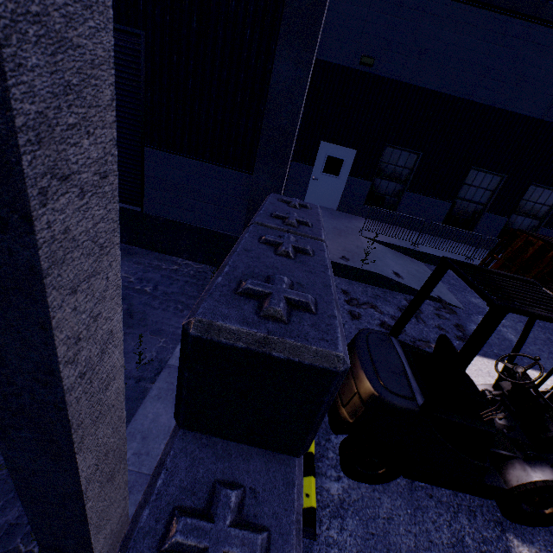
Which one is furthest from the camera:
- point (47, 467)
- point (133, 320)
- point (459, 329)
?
point (459, 329)

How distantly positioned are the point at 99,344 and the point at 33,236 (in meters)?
0.41

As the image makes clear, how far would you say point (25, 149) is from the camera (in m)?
0.45

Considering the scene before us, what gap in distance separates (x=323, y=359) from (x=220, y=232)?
5754 mm

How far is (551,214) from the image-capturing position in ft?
37.5

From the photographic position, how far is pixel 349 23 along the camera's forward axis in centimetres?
939

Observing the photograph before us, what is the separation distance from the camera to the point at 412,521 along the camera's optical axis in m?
2.62

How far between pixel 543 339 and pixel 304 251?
7.55m

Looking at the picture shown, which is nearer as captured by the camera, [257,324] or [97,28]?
[97,28]

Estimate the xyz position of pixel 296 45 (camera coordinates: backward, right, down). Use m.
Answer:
(-4.91, 0.36, -4.10)

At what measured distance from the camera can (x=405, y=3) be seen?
29.6 feet

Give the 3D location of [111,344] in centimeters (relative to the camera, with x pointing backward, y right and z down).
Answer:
(-88, -52, 22)

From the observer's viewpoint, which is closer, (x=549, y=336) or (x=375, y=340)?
(x=375, y=340)

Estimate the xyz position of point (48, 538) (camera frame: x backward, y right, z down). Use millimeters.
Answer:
(-1156, -952, 1097)

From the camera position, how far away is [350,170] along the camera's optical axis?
11.4 m

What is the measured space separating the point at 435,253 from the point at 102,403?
10914 mm

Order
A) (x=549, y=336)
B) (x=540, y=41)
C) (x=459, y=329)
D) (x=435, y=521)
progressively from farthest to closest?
(x=540, y=41) → (x=549, y=336) → (x=459, y=329) → (x=435, y=521)

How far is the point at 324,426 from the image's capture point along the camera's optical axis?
129 inches

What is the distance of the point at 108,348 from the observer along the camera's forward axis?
0.87 meters

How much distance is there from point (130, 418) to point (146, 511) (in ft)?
7.38

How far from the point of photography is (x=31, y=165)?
1.53 ft

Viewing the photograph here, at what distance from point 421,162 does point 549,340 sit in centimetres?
753
